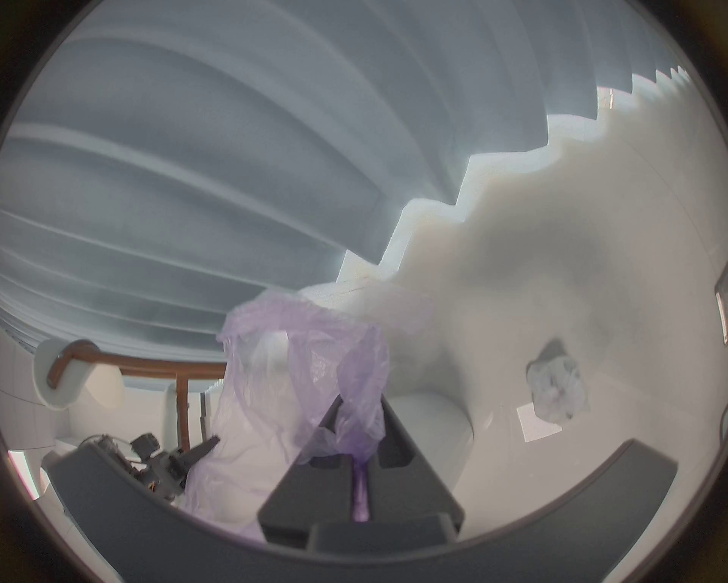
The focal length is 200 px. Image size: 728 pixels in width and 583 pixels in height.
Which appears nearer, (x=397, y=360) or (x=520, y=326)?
(x=520, y=326)

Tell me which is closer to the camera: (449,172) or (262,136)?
(262,136)

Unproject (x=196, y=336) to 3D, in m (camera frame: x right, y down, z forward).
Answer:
(-0.655, 0.174, 0.617)

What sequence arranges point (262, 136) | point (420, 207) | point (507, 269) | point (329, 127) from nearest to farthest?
point (262, 136), point (329, 127), point (507, 269), point (420, 207)

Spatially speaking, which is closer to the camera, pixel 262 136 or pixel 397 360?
pixel 262 136

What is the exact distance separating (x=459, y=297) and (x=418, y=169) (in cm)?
24.9

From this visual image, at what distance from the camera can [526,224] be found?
28.6 centimetres

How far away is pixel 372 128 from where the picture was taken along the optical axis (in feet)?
0.85

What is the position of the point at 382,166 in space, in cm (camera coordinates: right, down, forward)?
(3.8, -24.1, 33.6)

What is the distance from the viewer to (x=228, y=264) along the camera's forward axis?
362mm

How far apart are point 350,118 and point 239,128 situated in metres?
0.17

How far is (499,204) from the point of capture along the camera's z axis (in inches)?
12.87

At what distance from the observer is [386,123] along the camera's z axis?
0.763ft

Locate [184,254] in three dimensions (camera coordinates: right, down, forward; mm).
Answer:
(-349, -72, 296)

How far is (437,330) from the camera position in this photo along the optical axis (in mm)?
371

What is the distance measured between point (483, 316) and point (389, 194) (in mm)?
315

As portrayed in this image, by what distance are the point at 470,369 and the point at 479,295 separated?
0.14 meters

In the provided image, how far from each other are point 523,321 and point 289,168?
1.472 feet

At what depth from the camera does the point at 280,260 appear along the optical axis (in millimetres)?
436

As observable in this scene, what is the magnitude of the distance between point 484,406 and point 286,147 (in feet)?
1.74

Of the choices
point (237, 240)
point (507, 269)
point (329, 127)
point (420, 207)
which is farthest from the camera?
point (420, 207)

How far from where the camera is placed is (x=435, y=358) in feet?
1.18

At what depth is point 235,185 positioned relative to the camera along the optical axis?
0.728 feet
